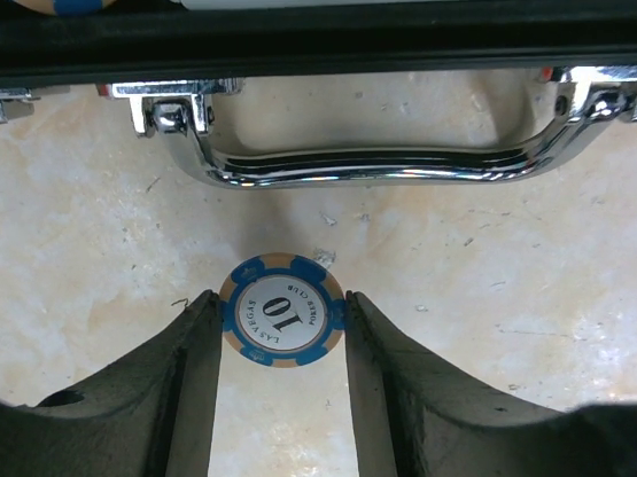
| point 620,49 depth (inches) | 4.3 |
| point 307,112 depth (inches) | 5.9 |
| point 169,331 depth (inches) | 4.2 |
